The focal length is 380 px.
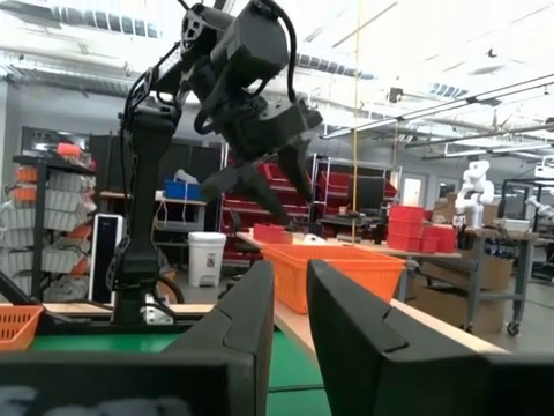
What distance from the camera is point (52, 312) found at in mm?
627

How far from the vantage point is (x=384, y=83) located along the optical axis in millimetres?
4535

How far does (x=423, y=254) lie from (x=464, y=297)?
2.546 ft

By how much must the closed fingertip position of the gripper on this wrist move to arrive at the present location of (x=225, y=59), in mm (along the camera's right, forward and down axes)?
(-58, 282, -176)

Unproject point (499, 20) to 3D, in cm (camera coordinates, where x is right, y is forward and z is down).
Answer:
(206.9, 361.5, -175.4)

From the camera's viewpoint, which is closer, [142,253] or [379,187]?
[142,253]

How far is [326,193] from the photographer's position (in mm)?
4114

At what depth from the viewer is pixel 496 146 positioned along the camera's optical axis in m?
5.332

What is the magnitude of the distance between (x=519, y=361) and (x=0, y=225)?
2774 millimetres

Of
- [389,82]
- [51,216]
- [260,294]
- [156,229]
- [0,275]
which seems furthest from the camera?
[389,82]

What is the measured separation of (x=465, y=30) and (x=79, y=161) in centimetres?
377.0

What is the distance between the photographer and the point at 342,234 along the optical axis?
366.3 cm

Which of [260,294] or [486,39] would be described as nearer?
[260,294]

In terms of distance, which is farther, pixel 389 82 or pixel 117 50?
pixel 389 82

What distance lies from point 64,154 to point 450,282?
3291 mm

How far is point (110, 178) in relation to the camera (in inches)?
143.78

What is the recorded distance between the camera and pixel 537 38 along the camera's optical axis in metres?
3.879

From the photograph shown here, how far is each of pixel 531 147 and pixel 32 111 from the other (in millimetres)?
6622

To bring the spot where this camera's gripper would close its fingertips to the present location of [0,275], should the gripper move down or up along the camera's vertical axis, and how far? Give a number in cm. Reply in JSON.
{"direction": "down", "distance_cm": 9.2}

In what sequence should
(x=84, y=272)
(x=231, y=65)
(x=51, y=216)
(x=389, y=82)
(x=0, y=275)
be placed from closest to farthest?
(x=231, y=65), (x=0, y=275), (x=51, y=216), (x=84, y=272), (x=389, y=82)

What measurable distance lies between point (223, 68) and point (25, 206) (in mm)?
2287

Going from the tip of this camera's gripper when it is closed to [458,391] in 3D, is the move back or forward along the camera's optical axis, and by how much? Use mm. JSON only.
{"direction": "back", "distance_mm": 68}

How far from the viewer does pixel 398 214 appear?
2.972 metres

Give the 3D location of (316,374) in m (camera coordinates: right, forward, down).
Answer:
(0.062, 0.590, 0.263)

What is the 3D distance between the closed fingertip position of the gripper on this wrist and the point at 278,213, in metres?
0.359

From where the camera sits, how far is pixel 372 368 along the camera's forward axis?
62 millimetres

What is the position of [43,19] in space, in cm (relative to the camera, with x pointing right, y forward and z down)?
(-206.8, 313.8, -166.9)
